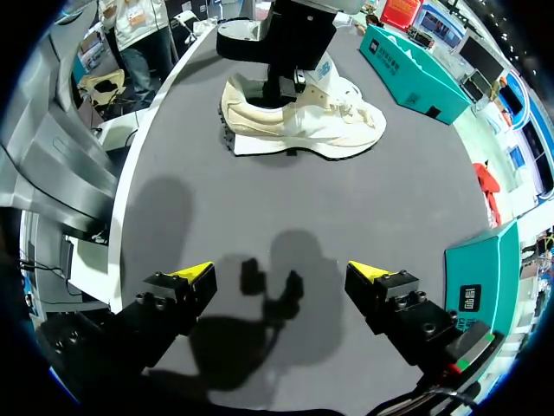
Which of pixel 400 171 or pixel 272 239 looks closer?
pixel 272 239

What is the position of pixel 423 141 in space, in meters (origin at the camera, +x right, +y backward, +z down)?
(0.375, -0.348, -0.151)

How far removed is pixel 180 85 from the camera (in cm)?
35.5

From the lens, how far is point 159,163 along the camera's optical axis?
27.7cm

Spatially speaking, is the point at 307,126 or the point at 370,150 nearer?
the point at 307,126

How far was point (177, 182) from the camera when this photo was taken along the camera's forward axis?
0.874 feet

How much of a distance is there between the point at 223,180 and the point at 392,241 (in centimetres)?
29.1

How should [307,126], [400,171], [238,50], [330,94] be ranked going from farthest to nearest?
1. [400,171]
2. [307,126]
3. [330,94]
4. [238,50]

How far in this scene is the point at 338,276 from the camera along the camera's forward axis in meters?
0.235

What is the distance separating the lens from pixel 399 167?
30.9 cm

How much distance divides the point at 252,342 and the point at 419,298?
0.232 metres

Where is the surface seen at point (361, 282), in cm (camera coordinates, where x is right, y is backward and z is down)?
(4.1, -7.8, 4.1)

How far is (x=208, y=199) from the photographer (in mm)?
261

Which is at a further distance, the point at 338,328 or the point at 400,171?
the point at 400,171

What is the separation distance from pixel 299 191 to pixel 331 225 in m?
0.069

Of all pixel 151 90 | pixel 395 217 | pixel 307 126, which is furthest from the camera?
pixel 151 90

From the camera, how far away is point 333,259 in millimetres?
244

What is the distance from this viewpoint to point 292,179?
280 mm

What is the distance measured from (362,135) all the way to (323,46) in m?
0.164

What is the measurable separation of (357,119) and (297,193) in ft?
0.500

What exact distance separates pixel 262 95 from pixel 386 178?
0.842 feet

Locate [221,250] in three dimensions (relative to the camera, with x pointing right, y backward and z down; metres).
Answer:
(-0.080, -0.238, 0.069)

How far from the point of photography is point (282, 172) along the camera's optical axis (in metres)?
0.283
